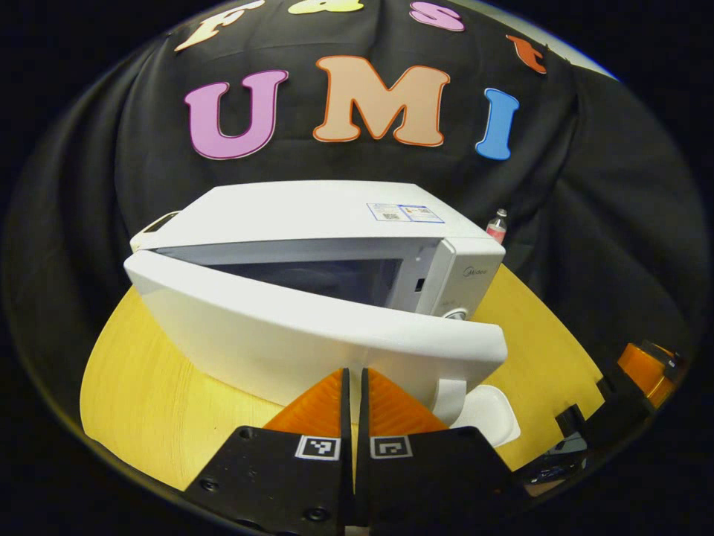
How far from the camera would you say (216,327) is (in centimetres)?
14.8

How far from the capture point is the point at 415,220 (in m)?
0.251

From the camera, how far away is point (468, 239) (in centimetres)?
23.1

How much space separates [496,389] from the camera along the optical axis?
0.290m

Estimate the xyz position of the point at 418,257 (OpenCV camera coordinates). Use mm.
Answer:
(63, -12, 240)

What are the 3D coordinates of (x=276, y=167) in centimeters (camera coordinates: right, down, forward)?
(-21.5, -30.5, 55.9)

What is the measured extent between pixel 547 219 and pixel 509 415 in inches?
31.61

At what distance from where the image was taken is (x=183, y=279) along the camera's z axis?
13.7cm

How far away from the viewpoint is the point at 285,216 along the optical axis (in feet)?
0.792

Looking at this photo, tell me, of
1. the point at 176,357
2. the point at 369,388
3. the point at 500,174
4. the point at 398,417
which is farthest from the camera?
the point at 500,174

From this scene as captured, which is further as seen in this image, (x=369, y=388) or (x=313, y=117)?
(x=313, y=117)

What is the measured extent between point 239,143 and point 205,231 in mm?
477

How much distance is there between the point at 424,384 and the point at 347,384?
0.059 m

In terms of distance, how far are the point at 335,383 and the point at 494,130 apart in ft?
2.474

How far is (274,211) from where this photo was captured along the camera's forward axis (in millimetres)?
250

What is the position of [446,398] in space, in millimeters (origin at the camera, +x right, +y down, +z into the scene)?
(60, 98, 127)

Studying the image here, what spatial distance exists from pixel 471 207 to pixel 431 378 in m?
0.639

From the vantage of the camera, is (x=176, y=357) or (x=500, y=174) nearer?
(x=176, y=357)

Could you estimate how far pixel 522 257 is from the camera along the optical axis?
0.765 metres

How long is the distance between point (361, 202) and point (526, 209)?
2.274 ft

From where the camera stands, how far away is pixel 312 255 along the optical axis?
0.217 meters

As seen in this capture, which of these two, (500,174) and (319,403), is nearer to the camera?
(319,403)

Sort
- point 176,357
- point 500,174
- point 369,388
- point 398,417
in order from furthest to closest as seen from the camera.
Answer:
1. point 500,174
2. point 176,357
3. point 369,388
4. point 398,417
